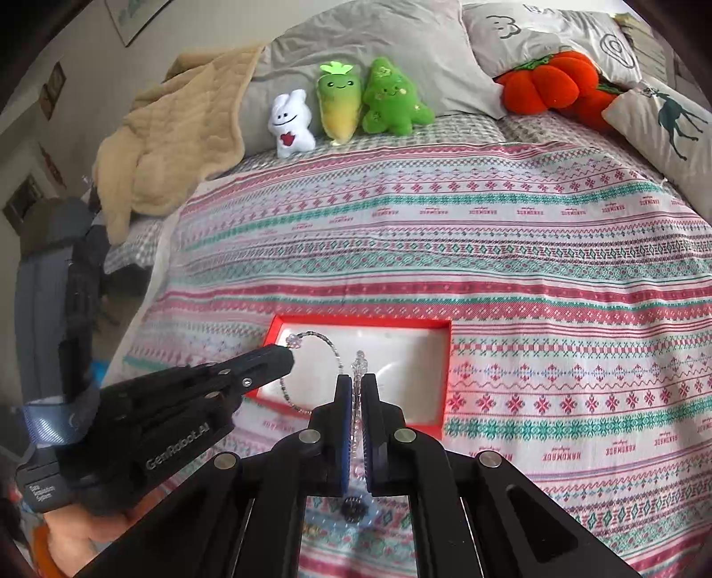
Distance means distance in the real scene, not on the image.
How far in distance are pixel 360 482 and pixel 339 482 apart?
7.30 inches

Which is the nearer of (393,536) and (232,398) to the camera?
(232,398)

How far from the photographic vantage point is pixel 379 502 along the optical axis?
0.655ft

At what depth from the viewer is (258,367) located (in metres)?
0.14

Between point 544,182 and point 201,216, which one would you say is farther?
point 201,216

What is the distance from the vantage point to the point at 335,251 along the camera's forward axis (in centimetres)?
35.8

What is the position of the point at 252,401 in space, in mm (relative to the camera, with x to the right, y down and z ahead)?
(-119, 102, 287)

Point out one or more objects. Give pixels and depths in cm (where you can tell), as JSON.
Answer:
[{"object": "white bunny plush", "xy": [289, 124], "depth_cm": 54.5}, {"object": "green tree plush", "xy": [391, 99], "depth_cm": 46.3}, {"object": "box", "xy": [356, 320], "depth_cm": 25.4}, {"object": "tan blanket", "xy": [174, 142], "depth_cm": 66.5}, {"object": "yellow-green radish plush", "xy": [338, 102], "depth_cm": 49.4}, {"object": "orange pumpkin cushion", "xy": [547, 84]}]

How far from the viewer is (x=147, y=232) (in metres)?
0.77

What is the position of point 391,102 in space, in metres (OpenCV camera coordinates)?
(0.075, -0.457, 0.467)

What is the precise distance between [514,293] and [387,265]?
15.0 centimetres

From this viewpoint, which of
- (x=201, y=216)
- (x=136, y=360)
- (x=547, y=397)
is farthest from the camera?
(x=201, y=216)

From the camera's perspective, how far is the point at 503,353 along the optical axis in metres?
0.24

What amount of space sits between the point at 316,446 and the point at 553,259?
34.1cm

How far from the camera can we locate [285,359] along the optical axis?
16.2 cm

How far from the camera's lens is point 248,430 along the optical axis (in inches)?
10.49

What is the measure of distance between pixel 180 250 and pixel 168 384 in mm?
588

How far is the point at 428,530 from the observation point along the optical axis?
0.144 feet
